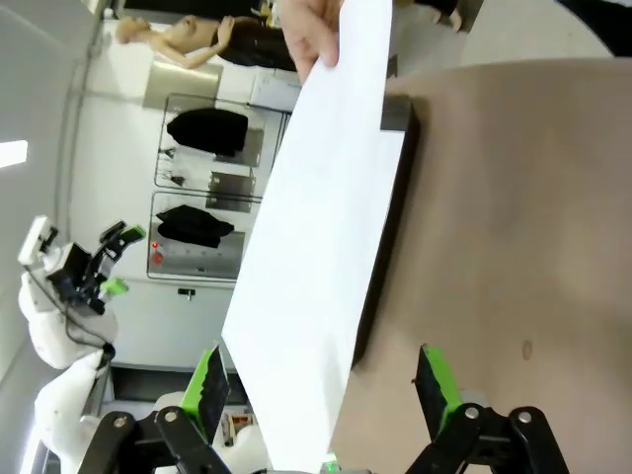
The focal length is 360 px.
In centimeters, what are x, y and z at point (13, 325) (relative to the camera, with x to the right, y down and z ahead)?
(-255.5, 66.3, 215.1)

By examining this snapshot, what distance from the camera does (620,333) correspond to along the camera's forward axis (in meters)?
0.170

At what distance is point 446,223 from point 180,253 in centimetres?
402.3

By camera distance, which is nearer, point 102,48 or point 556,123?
point 556,123

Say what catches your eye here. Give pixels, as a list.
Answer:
- sheet (316, 247)

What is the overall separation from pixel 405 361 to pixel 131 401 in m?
4.927

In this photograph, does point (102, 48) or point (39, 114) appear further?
point (102, 48)

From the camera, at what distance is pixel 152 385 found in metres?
4.124

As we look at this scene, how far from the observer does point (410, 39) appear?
6.269 ft

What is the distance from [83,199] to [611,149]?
4370 millimetres

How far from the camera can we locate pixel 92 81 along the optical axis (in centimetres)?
312.5

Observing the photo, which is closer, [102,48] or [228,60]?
[228,60]

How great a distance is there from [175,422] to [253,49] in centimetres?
191.5

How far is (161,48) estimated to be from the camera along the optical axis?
62.61 inches

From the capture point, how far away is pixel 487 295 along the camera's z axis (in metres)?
0.296

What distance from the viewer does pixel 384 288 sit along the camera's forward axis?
1.500 ft

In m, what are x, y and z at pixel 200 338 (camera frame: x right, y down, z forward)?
(-1.481, 1.166, 4.276)

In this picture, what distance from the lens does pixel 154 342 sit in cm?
408.5
